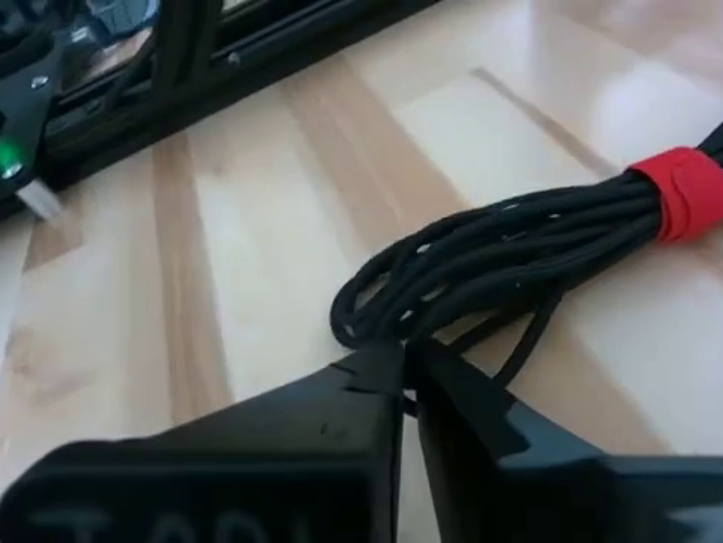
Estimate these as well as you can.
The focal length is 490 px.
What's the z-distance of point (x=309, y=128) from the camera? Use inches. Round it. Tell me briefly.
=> It's 8 inches away.
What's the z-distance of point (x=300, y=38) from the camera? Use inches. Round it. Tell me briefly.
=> It's 10 inches away.
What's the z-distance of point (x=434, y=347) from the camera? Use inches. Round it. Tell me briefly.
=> It's 4 inches away.
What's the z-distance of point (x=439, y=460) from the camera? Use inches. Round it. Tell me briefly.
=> It's 3 inches away.
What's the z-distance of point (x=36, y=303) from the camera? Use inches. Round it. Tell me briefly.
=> It's 8 inches away.
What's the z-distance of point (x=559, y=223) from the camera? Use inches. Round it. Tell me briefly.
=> It's 5 inches away.
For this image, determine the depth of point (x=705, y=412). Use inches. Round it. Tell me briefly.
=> 4 inches.
